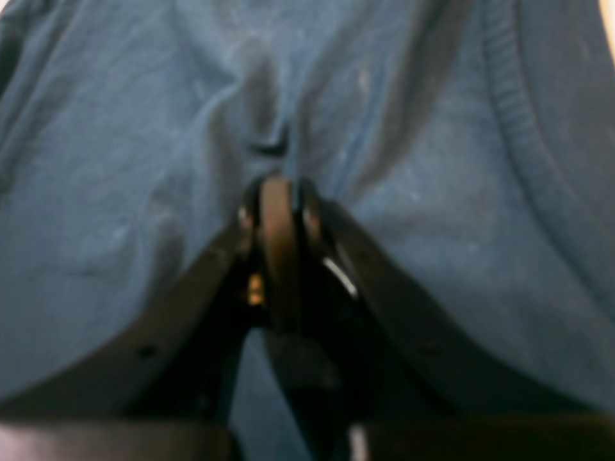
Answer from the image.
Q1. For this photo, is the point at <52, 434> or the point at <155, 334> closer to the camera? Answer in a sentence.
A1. The point at <52, 434> is in front.

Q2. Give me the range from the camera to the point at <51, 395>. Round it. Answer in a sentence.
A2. I'd say 5 centimetres.

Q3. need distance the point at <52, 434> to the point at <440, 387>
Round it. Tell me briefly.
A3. Roughly 5 centimetres in a straight line.

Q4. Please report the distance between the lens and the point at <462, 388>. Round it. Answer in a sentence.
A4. That's 5 centimetres.

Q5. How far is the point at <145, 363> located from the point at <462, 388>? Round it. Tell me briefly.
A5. Just about 5 centimetres.

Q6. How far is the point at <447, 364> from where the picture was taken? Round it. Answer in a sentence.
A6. The depth is 5 centimetres.

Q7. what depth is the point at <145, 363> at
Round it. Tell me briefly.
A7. 5 centimetres from the camera.

